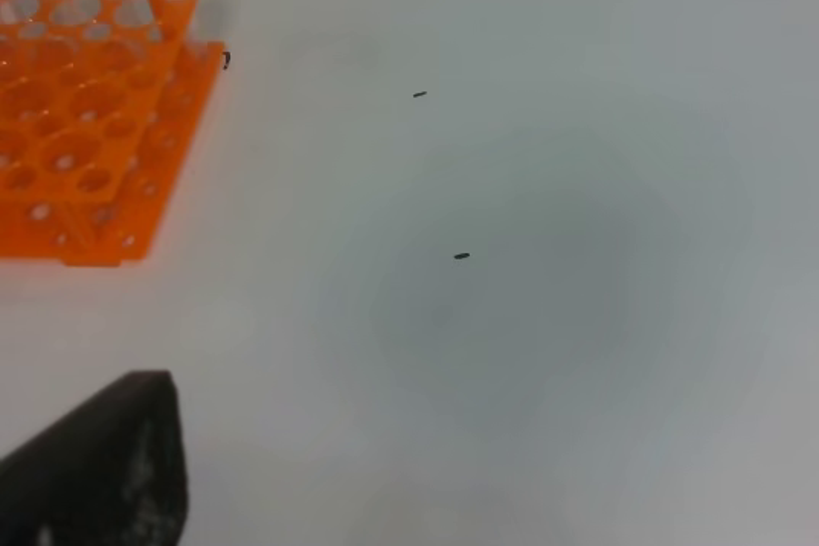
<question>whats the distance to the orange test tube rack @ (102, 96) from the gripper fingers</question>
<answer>43.2 cm</answer>
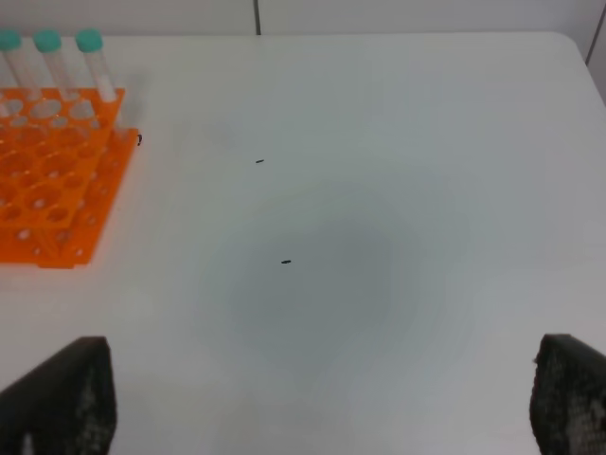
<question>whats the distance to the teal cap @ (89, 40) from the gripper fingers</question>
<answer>44.9 cm</answer>
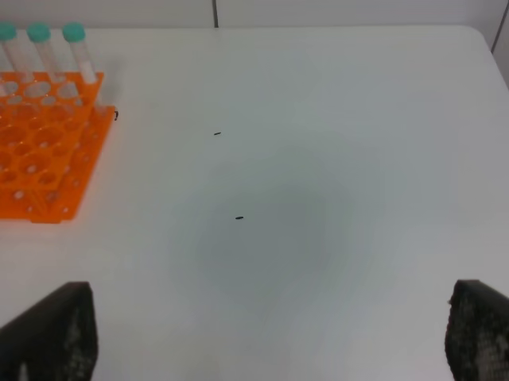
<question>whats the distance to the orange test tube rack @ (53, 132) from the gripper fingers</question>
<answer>43.3 cm</answer>
